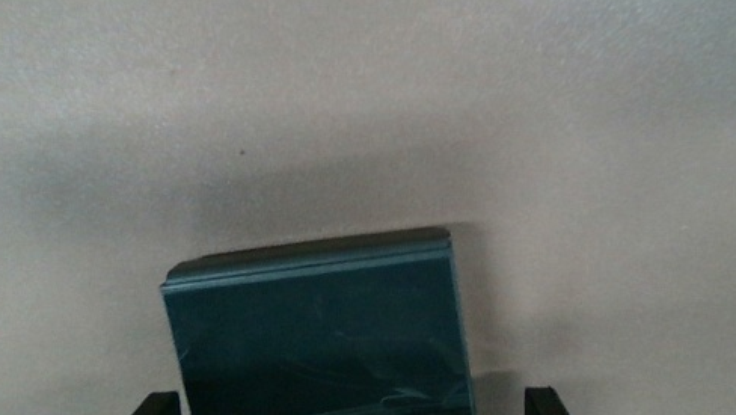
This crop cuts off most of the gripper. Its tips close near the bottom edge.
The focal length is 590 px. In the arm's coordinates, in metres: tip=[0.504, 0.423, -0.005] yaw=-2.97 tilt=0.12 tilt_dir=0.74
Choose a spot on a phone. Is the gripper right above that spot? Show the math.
Phone: pixel (326, 390)
Going straight down, the gripper lands at: (354, 400)
Offset right in the image: about -0.004 m
Offset up in the image: about 0.015 m
Image right, in the arm's axes = (cos(yaw), sin(yaw)) = (cos(-2.97), sin(-2.97)) = (-0.985, -0.171)
Image up, in the arm's axes = (-sin(yaw), cos(yaw)) = (0.171, -0.985)
Move = offset right * image right + offset up * image up = -0.004 * (-0.985, -0.171) + 0.015 * (0.171, -0.985) = (0.007, -0.014) m
Target = tip + move = (0.504, 0.423) + (0.007, -0.014) = (0.511, 0.409) m
Length of the move = sqrt(0.007^2 + (-0.014)^2) = 0.016 m
Lined up (within 0.02 m)? 0.016 < 0.02, so yes
